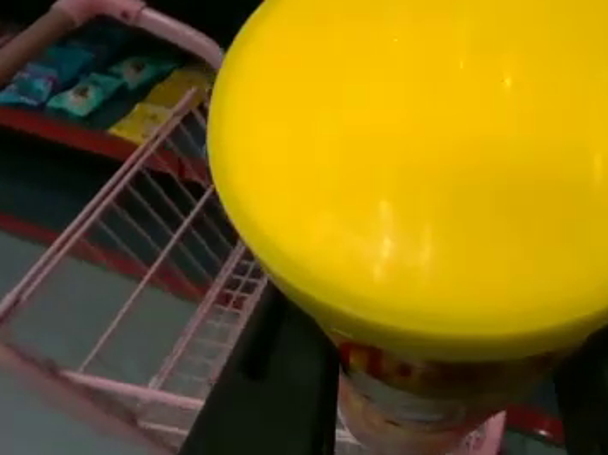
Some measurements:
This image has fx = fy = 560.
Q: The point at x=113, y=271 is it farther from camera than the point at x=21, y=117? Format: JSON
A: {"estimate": true}
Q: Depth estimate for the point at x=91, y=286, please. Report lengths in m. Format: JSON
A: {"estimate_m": 1.7}
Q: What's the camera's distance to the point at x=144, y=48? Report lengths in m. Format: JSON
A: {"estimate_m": 1.3}
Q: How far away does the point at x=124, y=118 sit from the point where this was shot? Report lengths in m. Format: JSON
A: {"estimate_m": 1.2}
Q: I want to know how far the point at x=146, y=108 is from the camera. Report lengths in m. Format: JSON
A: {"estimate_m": 1.2}
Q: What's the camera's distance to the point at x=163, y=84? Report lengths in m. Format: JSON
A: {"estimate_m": 1.2}
